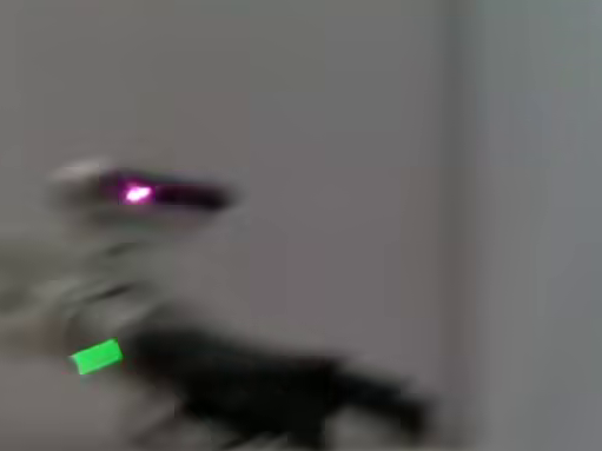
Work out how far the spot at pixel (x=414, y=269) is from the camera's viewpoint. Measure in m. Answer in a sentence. Along the camera's viewing axis, the spot at pixel (x=414, y=269) is 0.86 m out.
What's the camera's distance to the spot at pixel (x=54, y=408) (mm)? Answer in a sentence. The spot at pixel (x=54, y=408) has a depth from the camera of 902 mm.
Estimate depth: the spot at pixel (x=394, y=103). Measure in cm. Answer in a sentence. The spot at pixel (x=394, y=103) has a depth from the camera of 84 cm.
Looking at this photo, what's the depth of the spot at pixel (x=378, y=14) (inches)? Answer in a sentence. Relative to the camera, the spot at pixel (x=378, y=14) sits at a depth of 33 in.
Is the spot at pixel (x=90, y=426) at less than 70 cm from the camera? No.
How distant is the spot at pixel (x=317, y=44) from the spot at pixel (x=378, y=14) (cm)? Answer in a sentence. A straight line from the spot at pixel (x=378, y=14) to the spot at pixel (x=317, y=44) would be 8 cm long.
